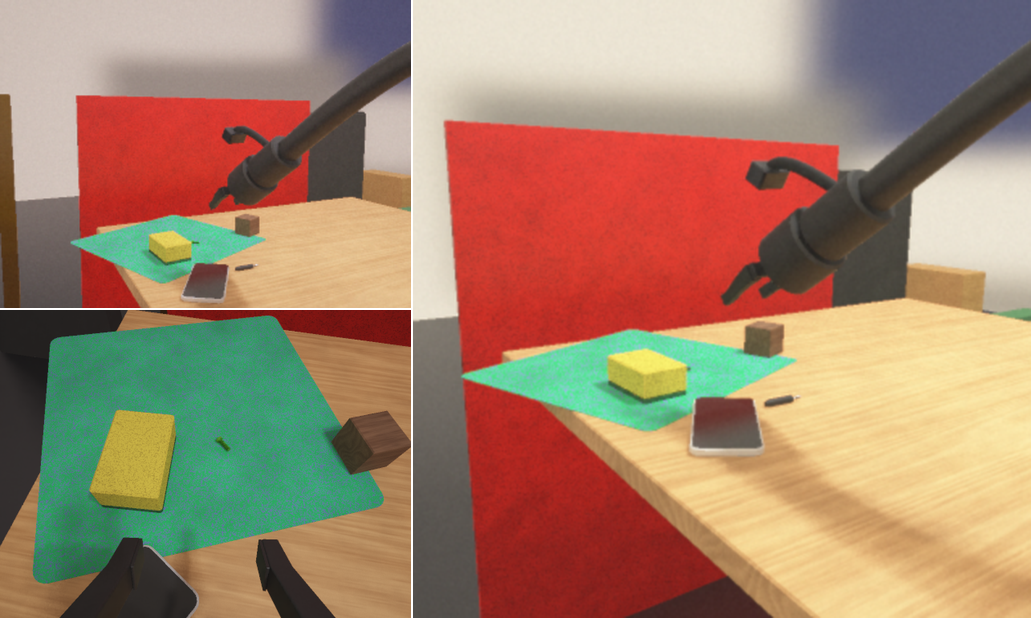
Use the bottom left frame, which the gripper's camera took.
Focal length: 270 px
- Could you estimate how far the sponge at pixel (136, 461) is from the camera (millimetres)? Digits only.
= 252
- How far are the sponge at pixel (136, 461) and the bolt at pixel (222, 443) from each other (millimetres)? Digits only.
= 104
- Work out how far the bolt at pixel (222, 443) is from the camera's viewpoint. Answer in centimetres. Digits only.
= 30.8
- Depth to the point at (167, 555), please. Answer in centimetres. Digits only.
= 25.0
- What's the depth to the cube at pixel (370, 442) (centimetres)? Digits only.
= 26.6
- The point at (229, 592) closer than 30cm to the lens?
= Yes.
